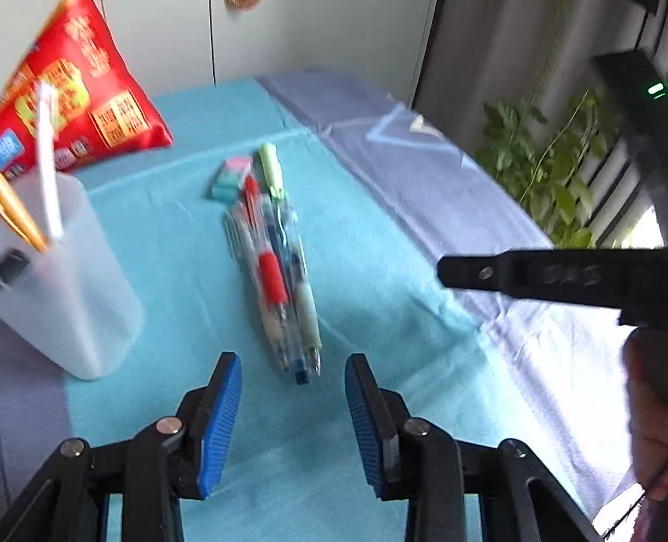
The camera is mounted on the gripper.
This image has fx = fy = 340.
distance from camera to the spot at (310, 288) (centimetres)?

20

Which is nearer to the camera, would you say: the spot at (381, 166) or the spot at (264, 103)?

spot at (381, 166)

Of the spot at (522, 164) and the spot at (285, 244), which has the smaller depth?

spot at (285, 244)

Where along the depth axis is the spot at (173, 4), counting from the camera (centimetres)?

38

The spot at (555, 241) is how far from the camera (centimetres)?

59

